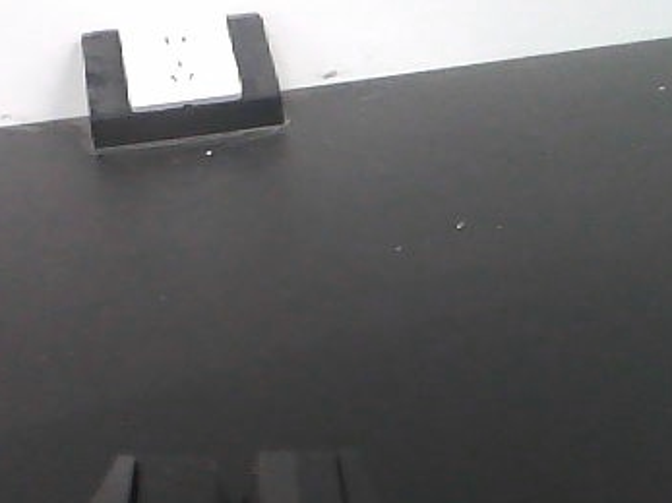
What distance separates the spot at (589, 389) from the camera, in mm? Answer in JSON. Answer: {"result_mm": 420}
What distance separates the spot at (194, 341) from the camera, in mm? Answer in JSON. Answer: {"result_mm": 466}
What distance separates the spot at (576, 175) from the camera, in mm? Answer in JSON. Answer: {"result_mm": 629}
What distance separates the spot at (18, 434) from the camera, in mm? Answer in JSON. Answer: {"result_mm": 404}
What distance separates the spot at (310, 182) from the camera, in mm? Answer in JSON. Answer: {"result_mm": 641}
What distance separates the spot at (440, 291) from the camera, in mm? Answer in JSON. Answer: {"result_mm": 503}
